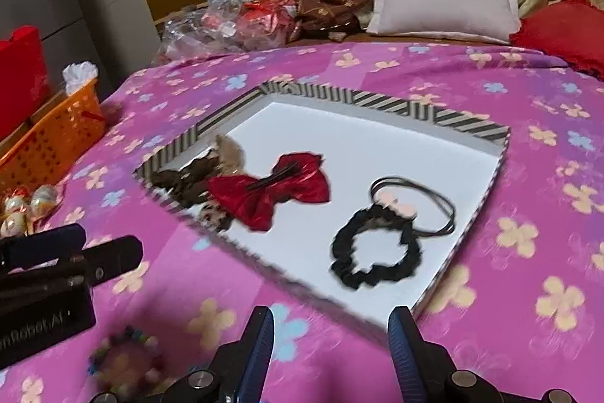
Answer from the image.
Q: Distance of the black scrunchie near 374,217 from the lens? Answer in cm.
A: 24.1 centimetres
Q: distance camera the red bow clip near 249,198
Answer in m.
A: 0.270 metres
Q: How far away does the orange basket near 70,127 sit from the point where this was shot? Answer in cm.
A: 46.7 centimetres
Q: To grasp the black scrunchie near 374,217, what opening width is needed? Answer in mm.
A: 60 millimetres
